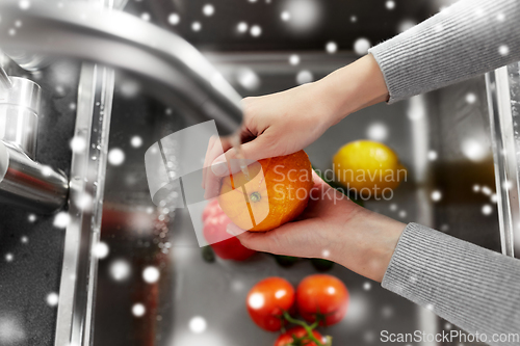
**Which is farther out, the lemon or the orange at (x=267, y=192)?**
Given the lemon and the orange at (x=267, y=192), the farther one from the lens is the lemon.

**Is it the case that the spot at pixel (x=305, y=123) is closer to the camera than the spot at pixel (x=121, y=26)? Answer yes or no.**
No

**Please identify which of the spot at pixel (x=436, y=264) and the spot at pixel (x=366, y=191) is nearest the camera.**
When the spot at pixel (x=436, y=264) and the spot at pixel (x=366, y=191) are compared by distance to the camera, the closer is the spot at pixel (x=436, y=264).

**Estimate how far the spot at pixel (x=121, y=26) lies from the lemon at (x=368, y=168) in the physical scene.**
The 3D distance between the lemon at (x=368, y=168) and the spot at pixel (x=121, y=26) comes to 13.8 inches.

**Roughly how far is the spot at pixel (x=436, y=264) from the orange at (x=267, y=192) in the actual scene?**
Going straight from the spot at pixel (x=436, y=264) to the orange at (x=267, y=192) covers 5.5 inches.

